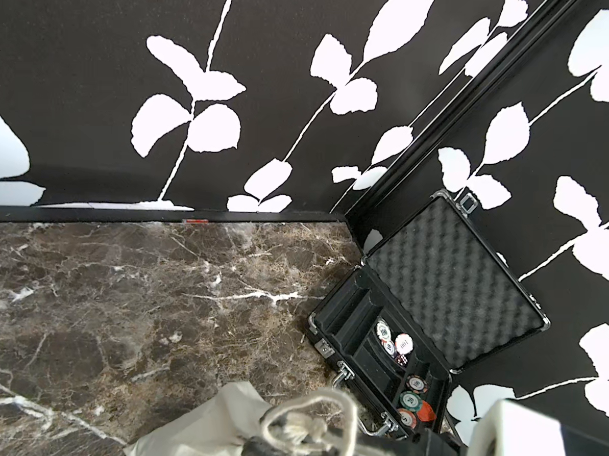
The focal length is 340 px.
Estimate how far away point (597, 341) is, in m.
0.58
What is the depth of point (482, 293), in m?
0.65
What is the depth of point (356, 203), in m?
0.86
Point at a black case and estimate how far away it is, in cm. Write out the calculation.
Pixel: (432, 281)
Edge pixels: (369, 251), (474, 362)
Size in the image = √((474 − 369)² + (362 − 251)²) = 153 px
True size ≈ 30.3 cm
Depth = focal length × true size / size in the image = 340 × 30.3 / 153 = 67.3 cm
